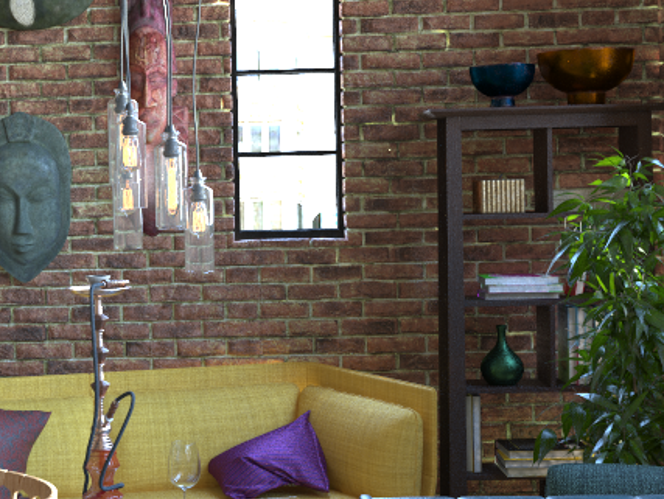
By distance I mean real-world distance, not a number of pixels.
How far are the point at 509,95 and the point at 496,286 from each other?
661mm

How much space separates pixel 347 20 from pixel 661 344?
183 cm

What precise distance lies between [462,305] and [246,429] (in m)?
0.87

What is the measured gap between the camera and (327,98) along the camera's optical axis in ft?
17.2

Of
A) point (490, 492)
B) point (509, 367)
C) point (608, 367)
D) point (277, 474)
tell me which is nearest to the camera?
point (608, 367)

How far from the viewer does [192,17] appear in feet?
16.6

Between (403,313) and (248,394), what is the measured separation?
0.67m

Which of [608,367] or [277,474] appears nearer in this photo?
[608,367]

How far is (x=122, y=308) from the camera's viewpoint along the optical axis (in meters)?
5.10

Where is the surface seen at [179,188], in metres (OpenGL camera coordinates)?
(-0.39, 0.15, -3.46)

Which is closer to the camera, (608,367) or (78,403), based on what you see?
(608,367)

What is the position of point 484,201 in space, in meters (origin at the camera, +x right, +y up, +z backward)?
(0.52, 0.17, -4.84)

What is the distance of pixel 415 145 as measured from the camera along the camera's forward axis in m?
5.14

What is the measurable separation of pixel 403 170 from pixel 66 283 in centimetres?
132

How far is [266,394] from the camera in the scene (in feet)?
16.3

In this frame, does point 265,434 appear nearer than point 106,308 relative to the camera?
Yes

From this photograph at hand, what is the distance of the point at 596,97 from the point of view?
16.0 ft

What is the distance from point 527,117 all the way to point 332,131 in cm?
79

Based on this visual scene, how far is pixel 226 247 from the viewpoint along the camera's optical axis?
16.7 ft

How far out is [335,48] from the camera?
17.0 ft

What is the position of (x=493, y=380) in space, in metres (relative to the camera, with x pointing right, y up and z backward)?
(0.55, -0.45, -4.91)

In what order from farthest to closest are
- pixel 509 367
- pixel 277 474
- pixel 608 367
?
pixel 509 367
pixel 277 474
pixel 608 367

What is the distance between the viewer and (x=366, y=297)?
5152 mm
